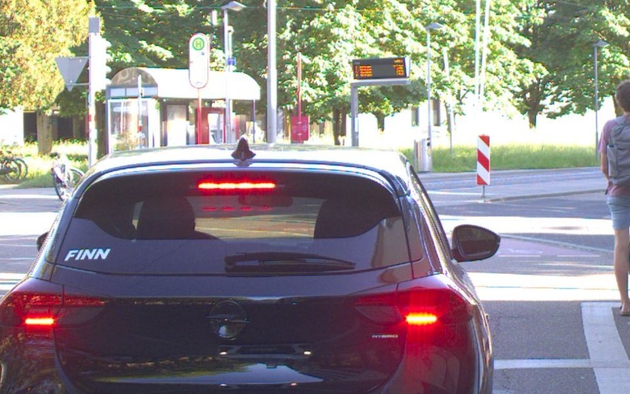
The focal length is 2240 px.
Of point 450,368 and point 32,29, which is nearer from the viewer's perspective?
point 450,368

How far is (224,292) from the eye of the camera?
23.0ft

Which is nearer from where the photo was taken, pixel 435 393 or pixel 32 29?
pixel 435 393

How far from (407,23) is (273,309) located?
7268 cm

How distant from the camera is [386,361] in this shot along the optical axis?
23.1 ft

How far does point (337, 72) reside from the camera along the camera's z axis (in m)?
76.2

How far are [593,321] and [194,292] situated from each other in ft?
35.1

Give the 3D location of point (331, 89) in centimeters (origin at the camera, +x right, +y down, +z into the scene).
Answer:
(55, -358, 7527)

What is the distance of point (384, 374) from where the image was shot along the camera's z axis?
6961 millimetres

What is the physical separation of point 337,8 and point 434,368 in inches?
2816

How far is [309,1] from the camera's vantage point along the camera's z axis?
247 feet

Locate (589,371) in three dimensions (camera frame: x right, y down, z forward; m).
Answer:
(1.71, 1.08, 13.92)

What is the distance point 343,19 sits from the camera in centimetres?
7595

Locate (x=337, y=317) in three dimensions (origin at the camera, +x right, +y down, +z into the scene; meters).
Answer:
(0.07, 0.37, 6.96)

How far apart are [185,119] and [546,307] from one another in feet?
145

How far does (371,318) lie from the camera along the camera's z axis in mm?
7034

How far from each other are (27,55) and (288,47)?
1560 centimetres

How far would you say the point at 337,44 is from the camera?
76.7 meters

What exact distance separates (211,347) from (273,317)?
0.22m

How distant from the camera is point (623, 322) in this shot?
17429 millimetres

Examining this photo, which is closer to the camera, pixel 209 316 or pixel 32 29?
pixel 209 316
